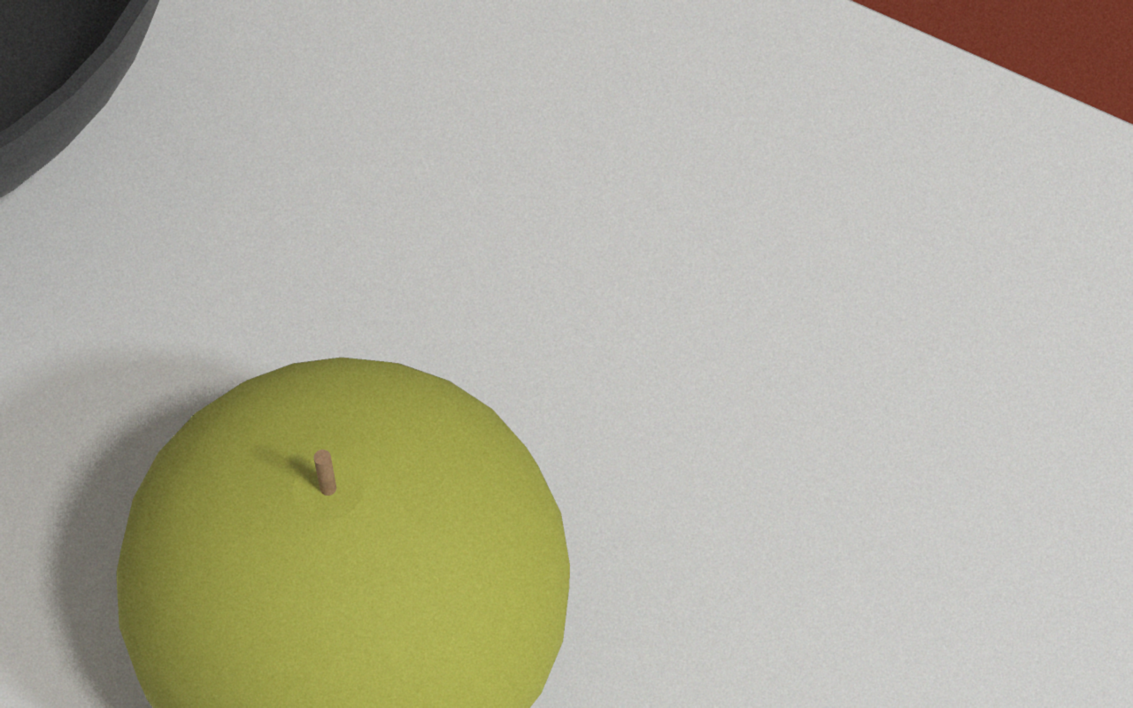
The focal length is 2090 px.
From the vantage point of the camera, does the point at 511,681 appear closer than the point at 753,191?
Yes

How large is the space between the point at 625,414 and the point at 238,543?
107 millimetres

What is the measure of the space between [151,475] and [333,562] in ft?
0.132

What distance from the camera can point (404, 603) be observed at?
12.21 inches

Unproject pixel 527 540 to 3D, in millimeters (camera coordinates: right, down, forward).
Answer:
(-6, 29, 325)

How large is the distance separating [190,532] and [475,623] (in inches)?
1.78

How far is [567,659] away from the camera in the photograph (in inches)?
14.70

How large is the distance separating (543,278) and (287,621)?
12.4 centimetres

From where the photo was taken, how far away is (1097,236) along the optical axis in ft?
1.379

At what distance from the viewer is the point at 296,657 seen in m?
0.309

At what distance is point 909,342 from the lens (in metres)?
0.407

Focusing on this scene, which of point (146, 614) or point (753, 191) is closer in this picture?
point (146, 614)

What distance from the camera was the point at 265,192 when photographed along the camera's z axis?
1.388 feet

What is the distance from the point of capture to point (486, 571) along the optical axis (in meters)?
0.317

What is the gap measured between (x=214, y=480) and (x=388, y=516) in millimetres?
28

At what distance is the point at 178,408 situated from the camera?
398mm

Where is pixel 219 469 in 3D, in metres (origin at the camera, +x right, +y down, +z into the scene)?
(-0.053, 0.018, 0.319)

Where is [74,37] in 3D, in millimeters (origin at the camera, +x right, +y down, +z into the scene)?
(-101, -65, 430)

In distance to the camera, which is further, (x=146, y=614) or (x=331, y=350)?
(x=331, y=350)

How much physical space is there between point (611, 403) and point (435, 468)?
0.281ft

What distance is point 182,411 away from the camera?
398mm
